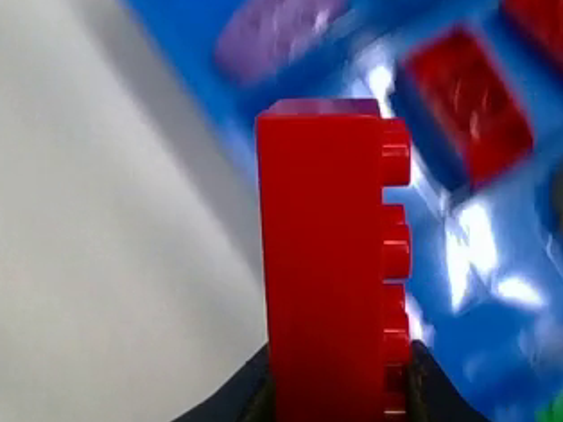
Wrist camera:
[request] Along the viewing direction, how far away is the surface at (230, 316)?
[reply] 327 mm
[request] In three-dimensional space, how far apart are the surface at (343, 272) and the surface at (144, 246)?
[reply] 232 mm
[request] Say the depth of the surface at (187, 421).
[reply] 100 mm
[request] how far away is the surface at (223, 203) from the camera in this shot
[reply] 331 mm
[request] i need the depth for the surface at (343, 272)
[reply] 111 mm
